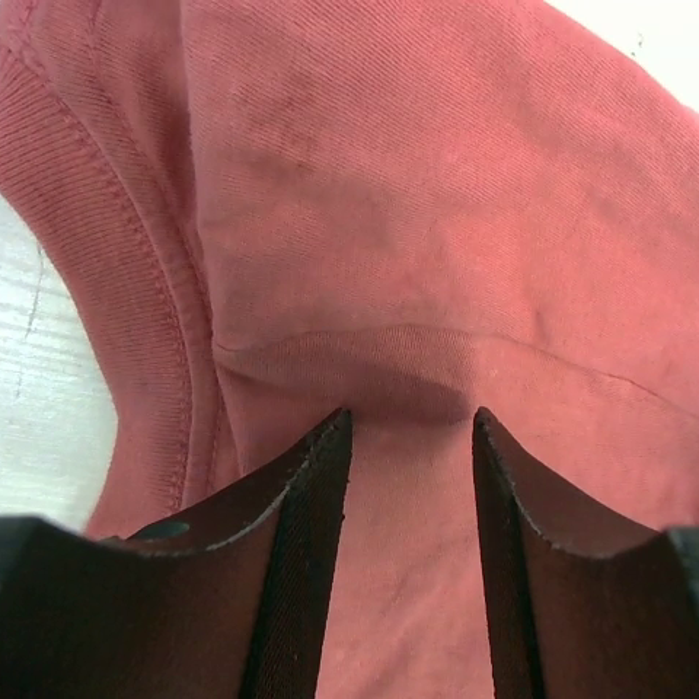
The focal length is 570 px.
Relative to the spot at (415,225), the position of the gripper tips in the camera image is lower.
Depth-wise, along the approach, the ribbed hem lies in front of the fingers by 0.015 meters.
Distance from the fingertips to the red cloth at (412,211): 0.060 meters.
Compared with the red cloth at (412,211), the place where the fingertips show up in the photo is lower.
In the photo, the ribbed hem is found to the left of the gripper.
